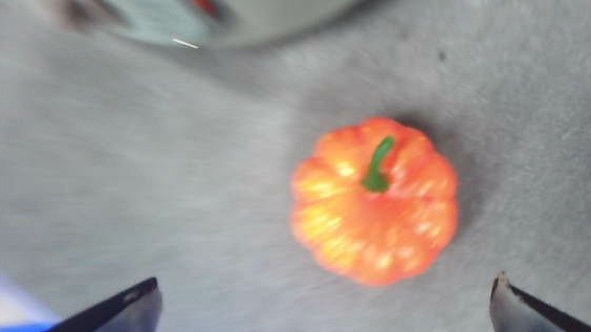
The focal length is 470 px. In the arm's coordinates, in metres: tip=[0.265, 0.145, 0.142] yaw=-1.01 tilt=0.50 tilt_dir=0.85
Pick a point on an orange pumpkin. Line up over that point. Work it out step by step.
Orange pumpkin: pixel (374, 216)
Going straight down, the gripper lands at: (355, 274)
Error right in the picture ≈ 0.009 m
Error up in the picture ≈ 0.027 m
Picture right, in the arm's axes = (cos(yaw), sin(yaw)) = (cos(-1.01), sin(-1.01)) = (0.532, -0.847)
Picture up, in the arm's axes = (-sin(yaw), cos(yaw)) = (0.847, 0.532)
Move = error right * picture right + error up * picture up = 0.009 * (0.532, -0.847) + 0.027 * (0.847, 0.532) = (0.028, 0.007) m
Goal = tip + move = (0.265, 0.145) + (0.028, 0.007) = (0.293, 0.152) m
Length of the move = sqrt(0.028^2 + 0.007^2) = 0.029 m
Lined up to begin with (within 0.02 m)? 0.029 >= 0.02, so no
